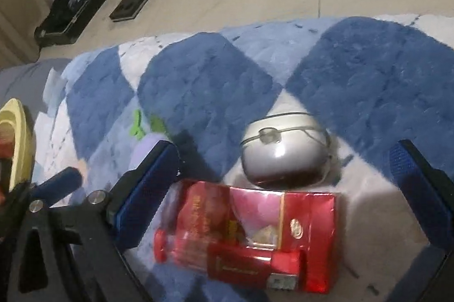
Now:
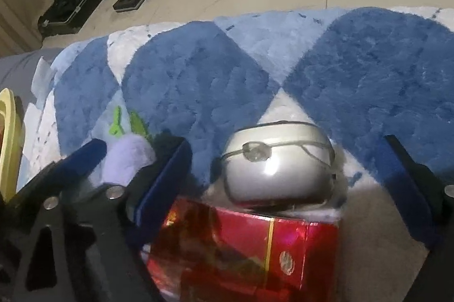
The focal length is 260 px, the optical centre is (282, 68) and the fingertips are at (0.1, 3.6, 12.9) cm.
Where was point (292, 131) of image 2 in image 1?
[296, 119]
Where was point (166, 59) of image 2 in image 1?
[179, 67]
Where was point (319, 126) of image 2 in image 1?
[316, 118]
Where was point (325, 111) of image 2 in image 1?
[320, 107]
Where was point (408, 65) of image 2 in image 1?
[389, 66]
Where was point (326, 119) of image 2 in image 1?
[321, 113]
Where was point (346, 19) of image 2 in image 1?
[336, 28]
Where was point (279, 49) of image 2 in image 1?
[281, 56]
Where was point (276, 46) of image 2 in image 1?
[278, 53]
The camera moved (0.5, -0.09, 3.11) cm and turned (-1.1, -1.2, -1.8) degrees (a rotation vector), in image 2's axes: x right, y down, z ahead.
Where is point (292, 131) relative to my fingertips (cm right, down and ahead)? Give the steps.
Same point in image 1: (296, 119)
Lens distortion: small
With the camera's turn undone = (296, 119) rotated by (1.1, 1.2, 1.8) degrees = (300, 114)
Shift in y = 114 - 131 = -17 px
Pixels from centre = 114 - 68 = 46 px
Depth = (focal length * move down - pixels from centre * move ahead) / shift = (260 * (-0.09) - 46 * 3.11) / (-17) = (-23.4 - 143.06) / (-17) = -166.46 / (-17) = 9.8 cm
Right of the camera = (x - centre x) * depth / focal length = (292 - 282) * 9.8 / 260 = 0.4 cm
Down from the camera = (y - centre y) * depth / focal length = (131 - 68) * 9.8 / 260 = 2.4 cm
From the fingertips = (right, down, depth) - fingertips = (0.4, 2.4, 9.8) - (0.1, 3.6, 12.9) = (0.3, -1.2, -3.1) cm
Would the fingertips close on that exact spot? no
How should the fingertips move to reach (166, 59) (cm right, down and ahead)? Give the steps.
Same point in image 1: (179, 67)
Lens distortion: too large to triangulate
Estimated depth ≈ 19.8 cm
Right of the camera ≈ -9.6 cm
Down from the camera ≈ -0.8 cm
From the fingertips = (right, down, depth) - fingertips = (-9.6, -0.8, 19.8) - (0.1, 3.6, 12.9) = (-9.7, -4.4, 6.9) cm
Would the fingertips close on that exact spot? no
